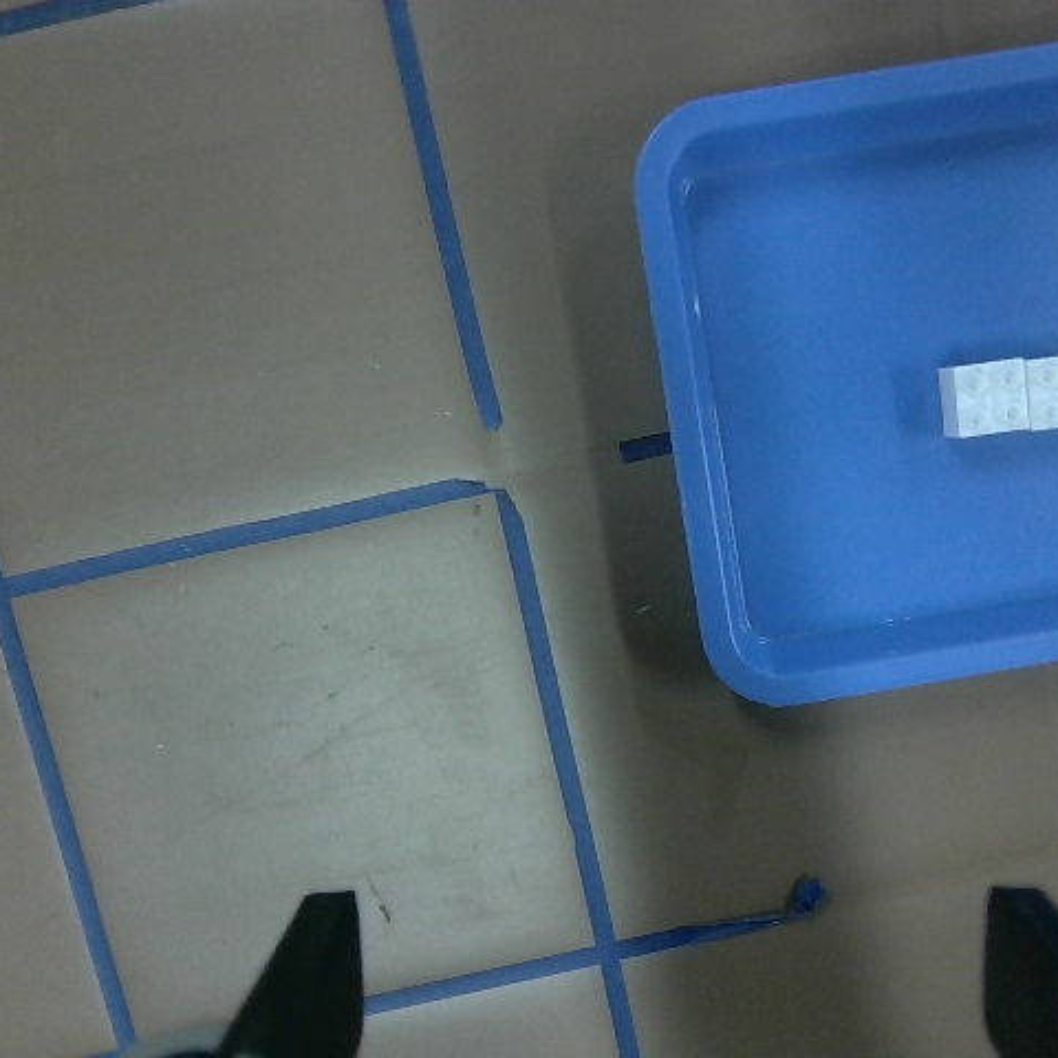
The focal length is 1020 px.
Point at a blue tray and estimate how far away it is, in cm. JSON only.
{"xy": [860, 232], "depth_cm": 46.9}
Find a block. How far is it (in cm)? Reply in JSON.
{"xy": [981, 395], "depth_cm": 45.9}
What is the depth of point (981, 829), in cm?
50.5
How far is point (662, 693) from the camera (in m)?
0.49
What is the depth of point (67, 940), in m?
0.49
